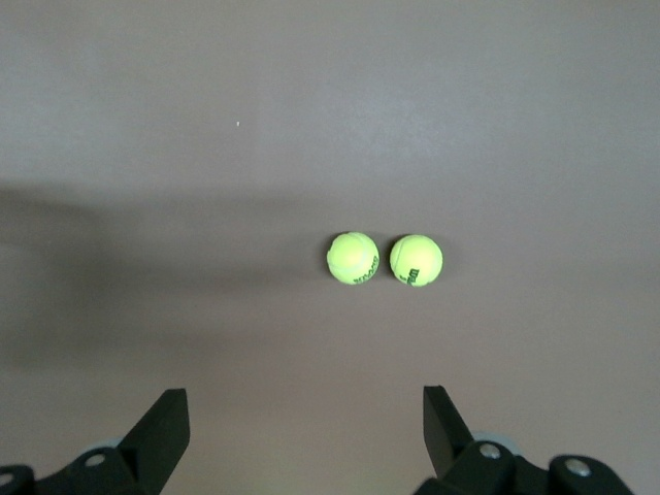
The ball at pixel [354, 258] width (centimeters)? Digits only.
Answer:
6.5
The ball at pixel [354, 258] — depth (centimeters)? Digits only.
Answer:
49.1
